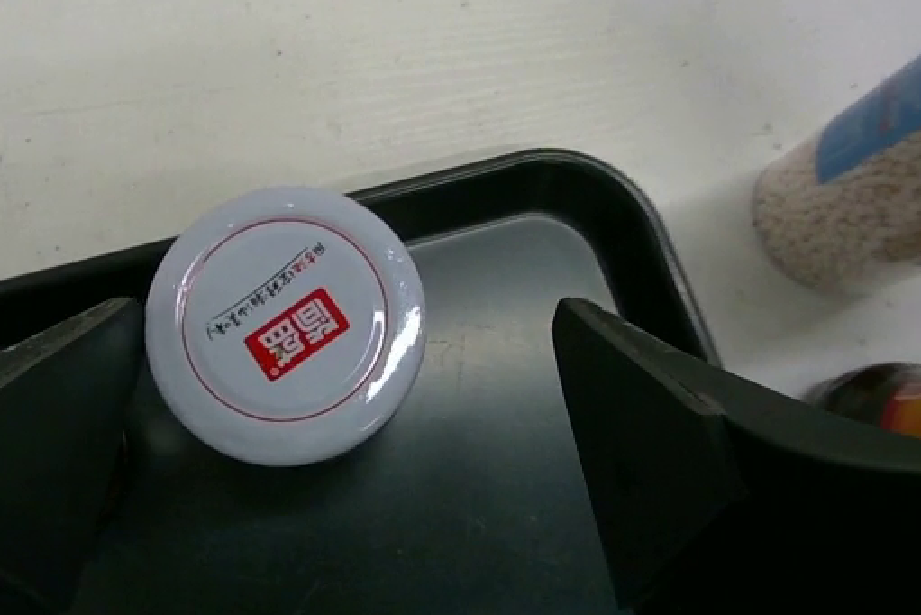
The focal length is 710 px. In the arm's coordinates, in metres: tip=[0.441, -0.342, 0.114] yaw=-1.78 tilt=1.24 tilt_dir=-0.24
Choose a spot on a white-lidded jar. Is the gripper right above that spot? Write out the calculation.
White-lidded jar: pixel (283, 327)
Going straight down, the gripper lands at: (346, 317)
Error right in the picture ≈ -0.014 m
Error up in the picture ≈ -0.002 m
Picture right, in the arm's axes = (cos(yaw), sin(yaw)) = (cos(-1.78), sin(-1.78)) = (-0.208, -0.978)
Picture up, in the arm's axes = (-sin(yaw), cos(yaw)) = (0.978, -0.208)
Move = error right × picture right + error up × picture up = -0.014 × (-0.208, -0.978) + (-0.002) × (0.978, -0.208) = (0.001, 0.014) m
Goal = tip + move = (0.441, -0.342) + (0.001, 0.014) = (0.442, -0.328) m
Length of the move = √(0.001² + 0.014²) = 0.014 m
Lined up (within 0.02 m)? 0.014 < 0.02, so yes
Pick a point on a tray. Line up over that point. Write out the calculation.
Tray: pixel (527, 166)
Going straight down, the gripper lands at: (346, 317)
Error right in the picture ≈ 0.064 m
Error up in the picture ≈ 0.071 m
Picture right, in the arm's axes = (cos(yaw), sin(yaw)) = (cos(-1.78), sin(-1.78)) = (-0.208, -0.978)
Picture up, in the arm's axes = (-sin(yaw), cos(yaw)) = (0.978, -0.208)
Move = error right × picture right + error up × picture up = 0.064 × (-0.208, -0.978) + 0.071 × (0.978, -0.208) = (0.056, -0.077) m
Goal = tip + move = (0.441, -0.342) + (0.056, -0.077) = (0.497, -0.419) m
Length of the move = √(0.056² + (-0.077)²) = 0.095 m
Lined up before moving (within 0.02 m)? 0.095 ≥ 0.02, so no
